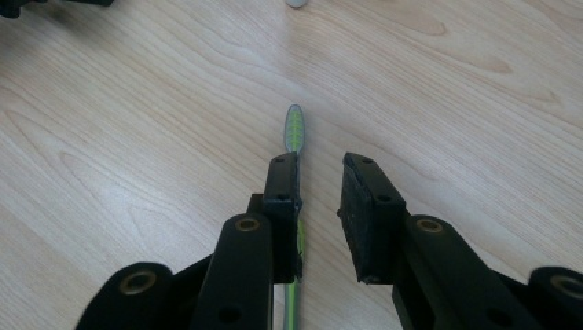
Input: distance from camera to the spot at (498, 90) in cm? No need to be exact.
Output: ~20 cm.
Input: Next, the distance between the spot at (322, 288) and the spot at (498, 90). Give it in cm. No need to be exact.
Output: ~18 cm.
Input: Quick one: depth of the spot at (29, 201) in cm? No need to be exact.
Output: ~19 cm.
